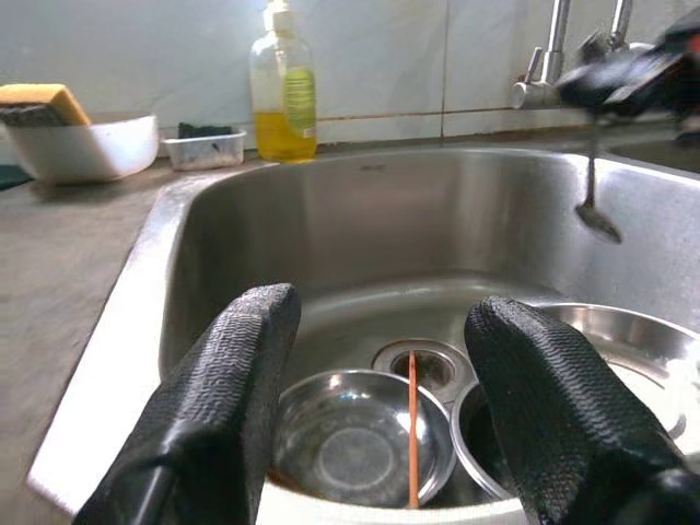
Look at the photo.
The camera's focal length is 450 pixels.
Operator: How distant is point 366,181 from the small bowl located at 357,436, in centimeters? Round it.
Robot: 30 cm
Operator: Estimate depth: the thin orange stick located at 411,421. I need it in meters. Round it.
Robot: 0.39 m
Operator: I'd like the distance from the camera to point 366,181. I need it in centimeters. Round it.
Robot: 55 cm
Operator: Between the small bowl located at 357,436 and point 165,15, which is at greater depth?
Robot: point 165,15
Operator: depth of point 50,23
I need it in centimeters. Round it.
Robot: 46 cm
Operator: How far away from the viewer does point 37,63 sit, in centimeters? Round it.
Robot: 47 cm
